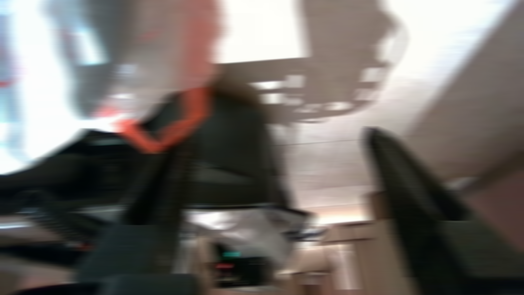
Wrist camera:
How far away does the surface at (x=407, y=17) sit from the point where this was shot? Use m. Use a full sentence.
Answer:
The distance from the camera to the surface at (x=407, y=17) comes out to 0.387m.
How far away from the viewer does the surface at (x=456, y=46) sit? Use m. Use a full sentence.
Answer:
The picture puts the surface at (x=456, y=46) at a depth of 0.437m.
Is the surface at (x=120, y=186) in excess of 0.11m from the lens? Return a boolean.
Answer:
True
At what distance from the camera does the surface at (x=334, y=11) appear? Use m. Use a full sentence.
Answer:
The surface at (x=334, y=11) sits 0.372m from the camera.
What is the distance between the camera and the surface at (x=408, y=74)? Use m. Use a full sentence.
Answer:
The surface at (x=408, y=74) has a depth from the camera of 0.484m.
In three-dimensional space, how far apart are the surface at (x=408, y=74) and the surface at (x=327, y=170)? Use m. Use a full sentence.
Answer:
Measured in 3D, the distance from the surface at (x=408, y=74) to the surface at (x=327, y=170) is 0.374m.
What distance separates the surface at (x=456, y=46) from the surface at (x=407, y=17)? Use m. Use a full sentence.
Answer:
The surface at (x=407, y=17) lies at a distance from the surface at (x=456, y=46) of about 0.115m.
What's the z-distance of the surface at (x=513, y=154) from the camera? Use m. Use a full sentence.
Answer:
The distance from the camera to the surface at (x=513, y=154) is 0.775m.
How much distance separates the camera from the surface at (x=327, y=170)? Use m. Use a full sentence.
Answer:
As far as I can tell, the surface at (x=327, y=170) is 0.798m from the camera.
